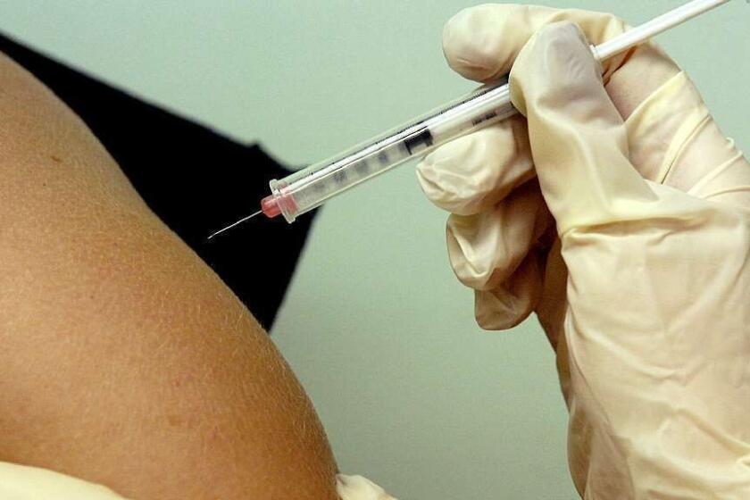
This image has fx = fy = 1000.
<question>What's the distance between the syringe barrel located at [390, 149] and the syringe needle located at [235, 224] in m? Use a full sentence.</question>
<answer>The segment joining the syringe barrel located at [390, 149] and the syringe needle located at [235, 224] has a length of 0.042 m.</answer>
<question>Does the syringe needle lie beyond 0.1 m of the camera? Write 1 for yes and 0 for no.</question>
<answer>1</answer>
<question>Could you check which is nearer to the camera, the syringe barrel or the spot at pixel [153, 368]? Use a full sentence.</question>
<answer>The nearer to the camera, of the syringe barrel and the spot at pixel [153, 368], is the spot at pixel [153, 368].</answer>
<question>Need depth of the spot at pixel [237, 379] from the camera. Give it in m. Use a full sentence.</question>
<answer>Relative to the camera, the spot at pixel [237, 379] sits at a depth of 0.219 m.</answer>
